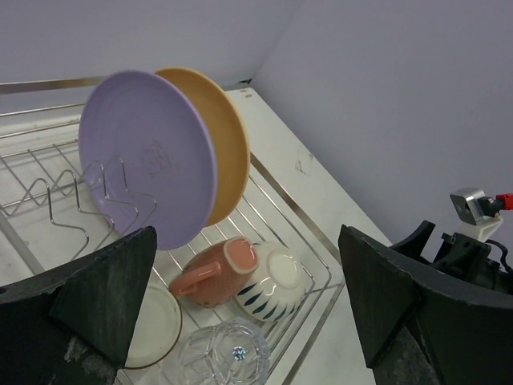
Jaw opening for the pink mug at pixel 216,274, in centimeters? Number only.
6.3
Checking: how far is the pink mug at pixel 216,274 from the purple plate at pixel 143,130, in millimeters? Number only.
181
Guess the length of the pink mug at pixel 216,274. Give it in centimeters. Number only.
9.6
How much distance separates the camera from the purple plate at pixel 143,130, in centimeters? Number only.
35.1
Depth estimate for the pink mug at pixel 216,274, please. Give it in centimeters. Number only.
33.5
